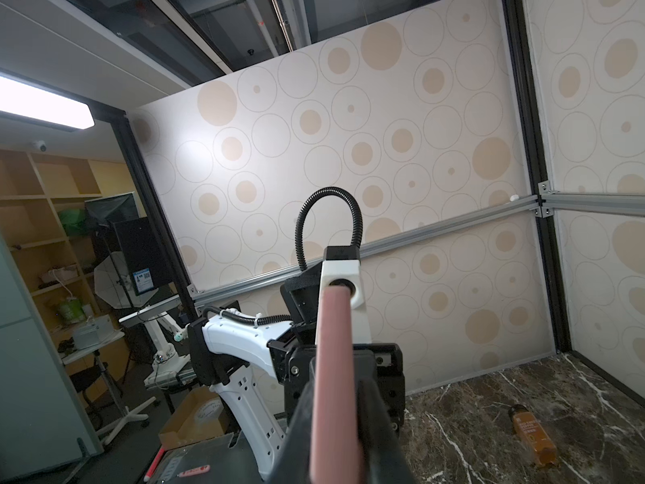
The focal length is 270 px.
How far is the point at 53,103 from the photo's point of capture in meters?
0.56

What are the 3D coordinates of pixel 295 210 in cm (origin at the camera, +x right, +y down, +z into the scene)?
(-7.3, -8.4, 77.3)

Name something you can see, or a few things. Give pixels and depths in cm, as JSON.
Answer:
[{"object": "amber bottle", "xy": [534, 438], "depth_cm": 51.2}]

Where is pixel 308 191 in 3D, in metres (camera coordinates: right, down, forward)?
(-0.036, -0.133, 0.762)

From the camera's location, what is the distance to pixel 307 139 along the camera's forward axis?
73.8cm

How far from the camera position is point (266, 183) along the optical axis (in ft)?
2.51

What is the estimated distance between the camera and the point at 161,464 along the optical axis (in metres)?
0.85

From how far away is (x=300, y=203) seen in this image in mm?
768

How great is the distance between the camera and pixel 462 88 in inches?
27.14

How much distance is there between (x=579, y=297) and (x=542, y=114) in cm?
46.8

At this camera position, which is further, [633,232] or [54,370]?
[54,370]

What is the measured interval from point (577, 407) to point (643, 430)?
0.332 ft

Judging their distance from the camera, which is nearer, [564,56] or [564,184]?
[564,56]

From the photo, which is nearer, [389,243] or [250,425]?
[250,425]

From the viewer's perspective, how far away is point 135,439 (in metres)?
2.25

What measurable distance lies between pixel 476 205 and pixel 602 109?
307 millimetres

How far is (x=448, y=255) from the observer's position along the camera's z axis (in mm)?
763

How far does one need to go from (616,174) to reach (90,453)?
334.1 centimetres
